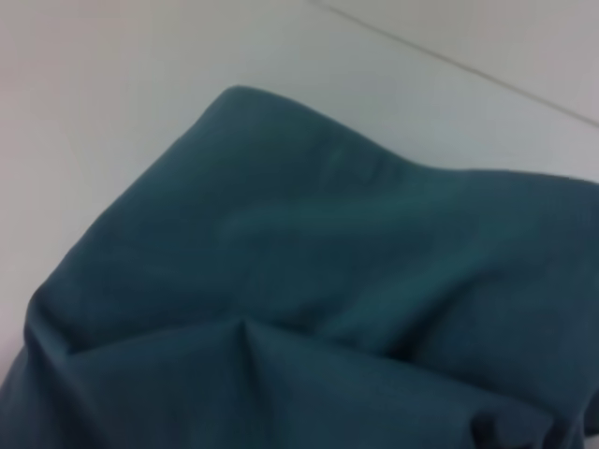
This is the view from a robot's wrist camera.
The spot at pixel x=424, y=324 vs the spot at pixel x=285, y=166: is the first one farther from the camera? Answer yes or no. No
Could you estimate how far the spot at pixel x=484, y=45 is from the camera? Approx. 40.2 cm
From the viewpoint of this shot, is the spot at pixel x=148, y=345 under 20 cm away? Answer yes or no. No
hey which is further back, the spot at pixel x=81, y=399 or the spot at pixel x=376, y=186 The spot at pixel x=376, y=186
depth from camera for the spot at pixel x=27, y=100 Approx. 42.4 cm
